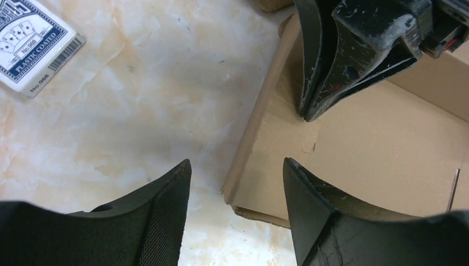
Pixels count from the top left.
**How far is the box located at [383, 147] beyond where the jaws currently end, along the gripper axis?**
3.1 inches or so.

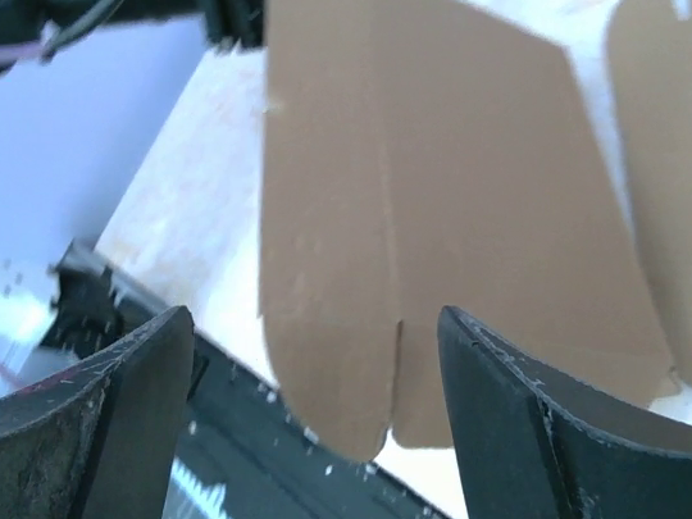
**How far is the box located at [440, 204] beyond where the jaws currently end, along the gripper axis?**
4.1 inches or so.

